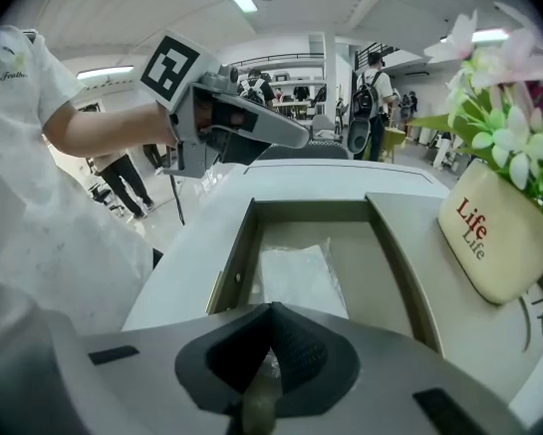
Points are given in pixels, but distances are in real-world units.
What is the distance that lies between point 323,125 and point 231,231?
2.72 meters

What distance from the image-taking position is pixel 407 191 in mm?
249

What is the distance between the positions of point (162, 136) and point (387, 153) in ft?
8.85

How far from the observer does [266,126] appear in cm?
14.5

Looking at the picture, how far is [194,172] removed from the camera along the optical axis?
0.18 m

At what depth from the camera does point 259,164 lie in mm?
400

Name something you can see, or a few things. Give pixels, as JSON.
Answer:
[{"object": "flower pot", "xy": [494, 239]}, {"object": "grey lid", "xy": [419, 265]}, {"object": "package", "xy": [294, 271]}]

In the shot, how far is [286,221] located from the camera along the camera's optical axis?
0.667 feet

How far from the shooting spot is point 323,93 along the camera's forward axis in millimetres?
2261

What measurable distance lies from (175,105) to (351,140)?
1.97 meters

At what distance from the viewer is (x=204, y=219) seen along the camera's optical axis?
0.23 meters

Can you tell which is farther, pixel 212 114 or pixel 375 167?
pixel 375 167

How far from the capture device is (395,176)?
0.996ft

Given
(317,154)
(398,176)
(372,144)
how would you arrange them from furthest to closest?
(372,144) > (317,154) > (398,176)

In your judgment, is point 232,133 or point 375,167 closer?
point 232,133

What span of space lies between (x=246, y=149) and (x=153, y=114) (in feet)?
0.41

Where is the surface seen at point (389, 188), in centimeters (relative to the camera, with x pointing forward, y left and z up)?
(26.0, -23.8, 6.3)

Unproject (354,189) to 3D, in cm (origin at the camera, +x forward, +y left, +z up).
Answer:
(26.3, -15.5, 5.5)
